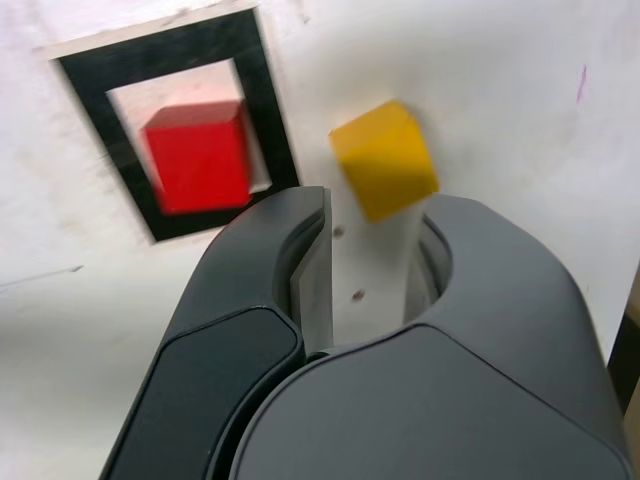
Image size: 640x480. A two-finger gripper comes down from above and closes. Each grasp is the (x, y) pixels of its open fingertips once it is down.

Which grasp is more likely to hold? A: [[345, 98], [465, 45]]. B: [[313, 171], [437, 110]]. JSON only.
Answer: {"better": "B", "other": "slips"}

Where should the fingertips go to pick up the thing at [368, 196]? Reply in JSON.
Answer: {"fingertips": [[325, 178], [432, 125]]}

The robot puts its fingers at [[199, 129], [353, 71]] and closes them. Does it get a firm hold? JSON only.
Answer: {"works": false, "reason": "finger_hits_object"}

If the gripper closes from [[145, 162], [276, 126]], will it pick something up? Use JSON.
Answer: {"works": true}

